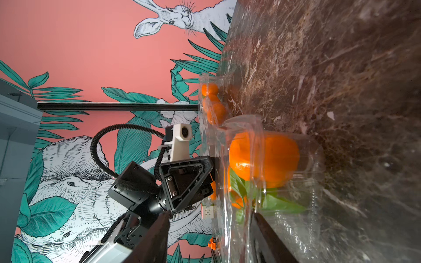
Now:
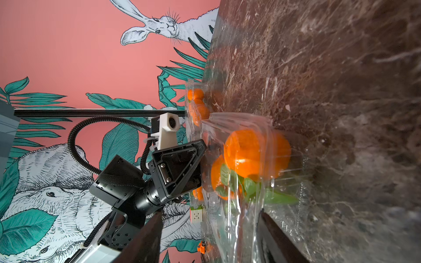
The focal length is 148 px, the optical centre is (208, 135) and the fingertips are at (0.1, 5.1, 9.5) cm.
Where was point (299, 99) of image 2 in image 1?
[350, 107]
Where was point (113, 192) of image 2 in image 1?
[128, 196]
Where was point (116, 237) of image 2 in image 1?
[131, 238]
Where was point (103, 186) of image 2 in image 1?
[120, 190]
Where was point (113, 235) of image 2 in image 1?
[128, 235]
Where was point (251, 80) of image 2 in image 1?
[279, 77]
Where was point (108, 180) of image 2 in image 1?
[124, 185]
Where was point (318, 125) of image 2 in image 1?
[380, 144]
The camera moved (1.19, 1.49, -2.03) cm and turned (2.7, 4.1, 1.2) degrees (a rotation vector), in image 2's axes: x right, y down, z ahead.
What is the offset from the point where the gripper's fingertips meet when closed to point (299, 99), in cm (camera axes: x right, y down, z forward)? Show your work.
In image 1: (350, 107)
Lens distortion: small
Without the rotation = (350, 107) rotated by (-2.7, -4.1, -1.2) degrees = (329, 113)
Shift in x = 329 - 299 = 30 px
Pixels from centre = 329 - 208 = 121 px
Depth = (focal length × move right - pixels from centre × move ahead) / shift = (148 × 1.19 - 121 × (-2.03)) / 30 = (176.12 - (-245.63)) / 30 = 421.75 / 30 = 14.1 cm
Right of the camera ≈ 8.7 cm
Down from the camera ≈ -3.2 cm
From the fingertips = (right, down, depth) - fingertips = (8.7, -3.2, 14.1) - (0.1, 5.1, 9.5) = (8.6, -8.3, 4.6) cm
Between the fingers? no
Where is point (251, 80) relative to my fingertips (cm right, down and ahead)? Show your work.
In image 1: (279, 77)
Lens distortion: small
Without the rotation = (279, 77) rotated by (-2.7, -4.1, -1.2) degrees = (264, 85)
Shift in x = 264 - 251 = 13 px
Pixels from centre = 264 - 208 = 56 px
Depth = (focal length × move right - pixels from centre × move ahead) / shift = (148 × 1.19 - 56 × (-2.03)) / 13 = (176.12 - (-113.68)) / 13 = 289.8 / 13 = 22.3 cm
Right of the camera ≈ 6.6 cm
Down from the camera ≈ -7.8 cm
From the fingertips = (right, down, depth) - fingertips = (6.6, -7.8, 22.3) - (0.1, 5.1, 9.5) = (6.5, -12.9, 12.8) cm
Between the fingers? no
